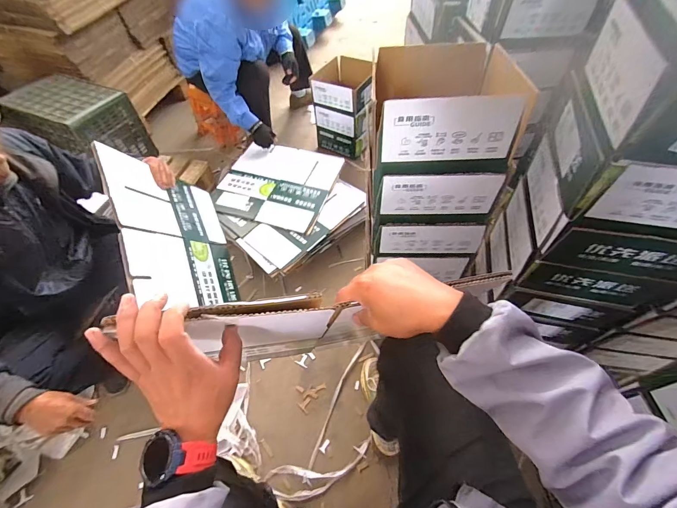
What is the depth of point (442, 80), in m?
0.58
